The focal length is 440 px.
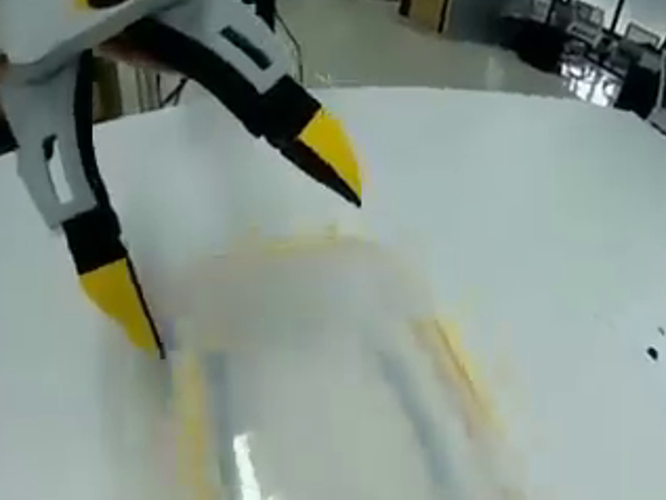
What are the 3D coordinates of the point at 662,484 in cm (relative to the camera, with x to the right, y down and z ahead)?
(20.6, 13.9, 19.0)

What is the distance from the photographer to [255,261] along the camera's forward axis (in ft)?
1.038

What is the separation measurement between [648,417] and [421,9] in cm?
488.1

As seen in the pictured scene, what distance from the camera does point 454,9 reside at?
3.892 m

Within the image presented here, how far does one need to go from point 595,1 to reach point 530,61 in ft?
4.207

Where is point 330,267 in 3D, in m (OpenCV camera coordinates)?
(-0.002, 0.013, 0.317)

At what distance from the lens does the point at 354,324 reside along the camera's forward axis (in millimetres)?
278

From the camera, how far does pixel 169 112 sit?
0.525 meters

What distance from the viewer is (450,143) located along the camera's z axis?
49.8cm

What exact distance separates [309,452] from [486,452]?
0.097m

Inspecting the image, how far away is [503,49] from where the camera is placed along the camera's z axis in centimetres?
424.2

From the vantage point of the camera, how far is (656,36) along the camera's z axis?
133.84 inches

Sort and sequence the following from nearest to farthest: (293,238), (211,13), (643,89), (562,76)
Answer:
1. (211,13)
2. (293,238)
3. (643,89)
4. (562,76)

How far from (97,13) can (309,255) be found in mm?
233

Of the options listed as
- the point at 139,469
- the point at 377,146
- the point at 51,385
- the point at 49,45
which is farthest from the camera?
the point at 377,146

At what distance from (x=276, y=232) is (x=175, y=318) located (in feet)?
0.356

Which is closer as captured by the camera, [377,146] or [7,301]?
[7,301]

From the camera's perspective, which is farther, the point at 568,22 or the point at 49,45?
the point at 568,22

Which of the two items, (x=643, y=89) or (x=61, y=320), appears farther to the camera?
(x=643, y=89)

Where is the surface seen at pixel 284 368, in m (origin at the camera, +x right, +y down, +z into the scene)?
(-0.028, 0.068, 0.248)

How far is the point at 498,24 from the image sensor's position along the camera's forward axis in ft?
13.428

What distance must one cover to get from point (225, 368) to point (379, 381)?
90 millimetres

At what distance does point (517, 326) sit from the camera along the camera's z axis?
28.6cm
